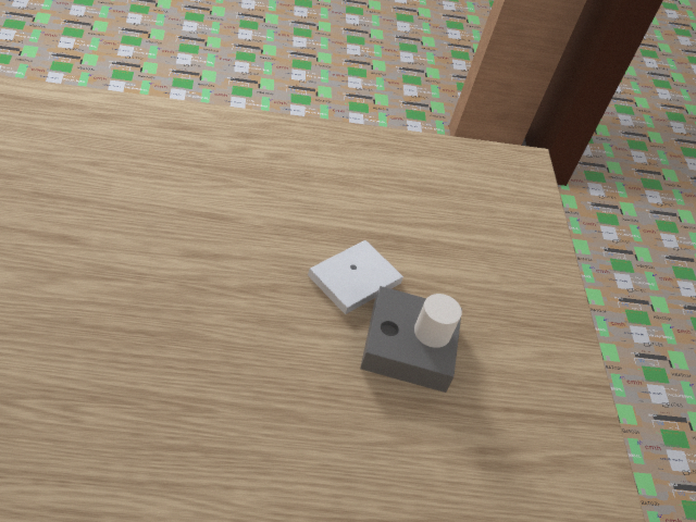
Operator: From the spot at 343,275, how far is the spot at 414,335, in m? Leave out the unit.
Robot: 0.104
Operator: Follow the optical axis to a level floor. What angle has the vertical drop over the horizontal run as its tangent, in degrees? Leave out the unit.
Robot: 46
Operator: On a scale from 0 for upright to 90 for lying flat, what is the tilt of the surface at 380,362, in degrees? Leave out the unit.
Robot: 1
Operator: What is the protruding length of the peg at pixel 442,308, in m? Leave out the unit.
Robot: 0.037
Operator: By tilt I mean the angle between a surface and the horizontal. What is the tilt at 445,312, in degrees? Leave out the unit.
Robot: 0
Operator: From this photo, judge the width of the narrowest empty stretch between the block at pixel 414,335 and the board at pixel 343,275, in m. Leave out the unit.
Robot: 0.004
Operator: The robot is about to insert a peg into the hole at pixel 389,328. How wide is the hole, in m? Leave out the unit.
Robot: 0.018
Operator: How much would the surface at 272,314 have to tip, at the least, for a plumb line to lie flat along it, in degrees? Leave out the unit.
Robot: 90
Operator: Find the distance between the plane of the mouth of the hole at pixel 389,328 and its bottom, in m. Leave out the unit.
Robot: 0.007
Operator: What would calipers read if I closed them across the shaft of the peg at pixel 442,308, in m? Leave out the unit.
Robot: 0.036
